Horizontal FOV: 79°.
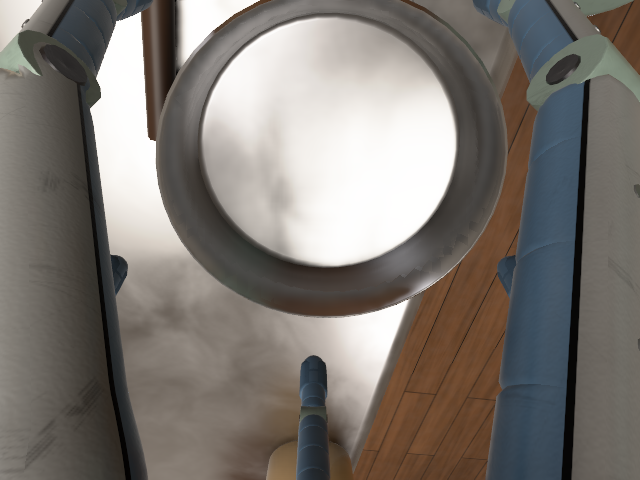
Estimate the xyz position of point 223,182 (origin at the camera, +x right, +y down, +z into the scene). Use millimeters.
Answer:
(-61, -36, 248)

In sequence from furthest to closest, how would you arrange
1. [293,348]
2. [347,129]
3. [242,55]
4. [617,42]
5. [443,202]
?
[617,42]
[293,348]
[443,202]
[347,129]
[242,55]

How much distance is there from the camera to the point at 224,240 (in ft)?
0.82

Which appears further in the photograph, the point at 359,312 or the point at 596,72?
the point at 359,312

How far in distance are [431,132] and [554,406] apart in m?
0.21

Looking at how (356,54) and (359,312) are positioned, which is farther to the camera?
(359,312)

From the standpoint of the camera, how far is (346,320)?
315mm

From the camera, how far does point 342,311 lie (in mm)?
252

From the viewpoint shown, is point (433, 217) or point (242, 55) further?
point (433, 217)

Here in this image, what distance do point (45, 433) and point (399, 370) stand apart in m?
1.67

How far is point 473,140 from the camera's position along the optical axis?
219mm

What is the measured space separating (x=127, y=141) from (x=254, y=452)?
334mm

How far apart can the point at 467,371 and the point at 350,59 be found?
64.48 inches

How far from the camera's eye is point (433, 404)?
5.611 feet

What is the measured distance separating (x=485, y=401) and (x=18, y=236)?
195.6 cm

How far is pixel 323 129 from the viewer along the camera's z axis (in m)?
0.23

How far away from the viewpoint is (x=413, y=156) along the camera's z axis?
0.792 ft

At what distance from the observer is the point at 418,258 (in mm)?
255

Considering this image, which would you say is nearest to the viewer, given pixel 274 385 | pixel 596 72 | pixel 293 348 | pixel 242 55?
pixel 596 72

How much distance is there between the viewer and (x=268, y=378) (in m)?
0.35

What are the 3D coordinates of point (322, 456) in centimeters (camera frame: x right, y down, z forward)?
(0.1, 8.9, 16.1)

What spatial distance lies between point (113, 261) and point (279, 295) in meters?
0.10

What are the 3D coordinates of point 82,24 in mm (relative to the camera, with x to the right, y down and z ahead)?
(-47, -42, 77)
